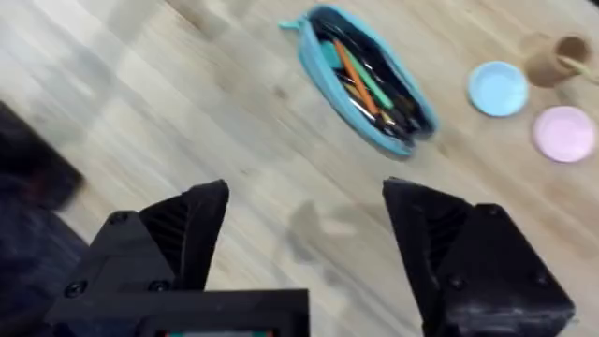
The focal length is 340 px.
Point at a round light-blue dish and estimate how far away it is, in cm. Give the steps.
Position in the image: (499, 89)
Endpoints: (467, 88), (528, 88)
Span in pixels = 528 - 467 = 61 px
Actual span ≈ 8.3 cm
Depth = focal length × actual span / span in pixels = 340 × 8.3 / 61 = 46.3 cm
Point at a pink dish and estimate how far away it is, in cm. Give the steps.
Position in the image: (564, 133)
Endpoints: (564, 106), (564, 162)
Span in pixels = 162 - 106 = 56 px
Actual span ≈ 7.9 cm
Depth = focal length × actual span / span in pixels = 340 × 7.9 / 56 = 48.0 cm
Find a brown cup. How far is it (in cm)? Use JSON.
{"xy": [554, 57], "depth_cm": 44.2}
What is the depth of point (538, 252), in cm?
47.8
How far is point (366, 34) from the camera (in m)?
0.422
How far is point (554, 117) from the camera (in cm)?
48.3
